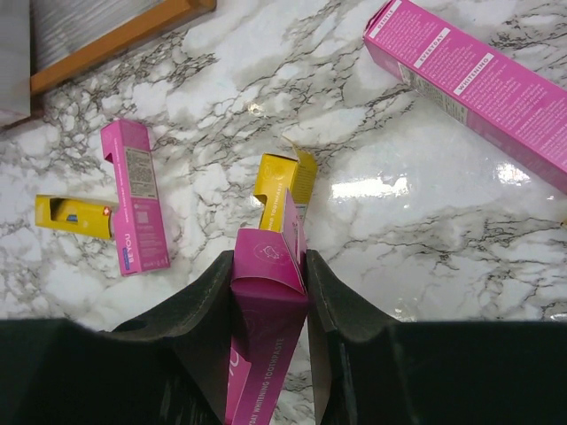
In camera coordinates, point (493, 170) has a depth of 22cm.
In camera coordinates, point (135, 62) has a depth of 40cm.
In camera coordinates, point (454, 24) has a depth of 23cm.
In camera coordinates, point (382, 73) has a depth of 26cm.
